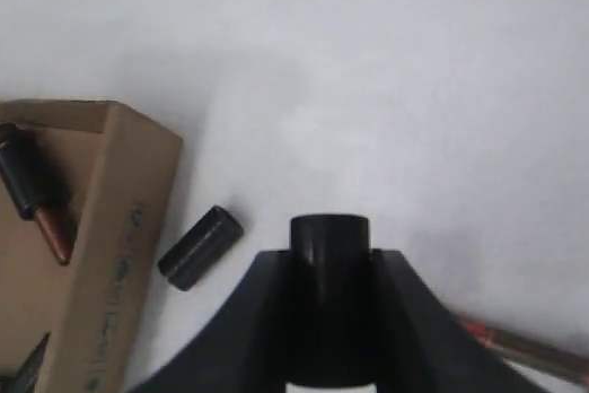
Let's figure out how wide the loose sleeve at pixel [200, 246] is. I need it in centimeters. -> 1.8 cm
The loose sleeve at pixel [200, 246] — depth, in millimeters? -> 229 mm
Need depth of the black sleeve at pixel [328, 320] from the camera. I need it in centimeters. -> 10.5 cm
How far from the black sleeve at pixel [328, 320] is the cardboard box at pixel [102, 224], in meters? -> 0.133 m
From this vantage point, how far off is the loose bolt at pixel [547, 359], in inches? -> 7.9 in
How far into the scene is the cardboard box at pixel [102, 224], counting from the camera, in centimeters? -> 20.9 cm
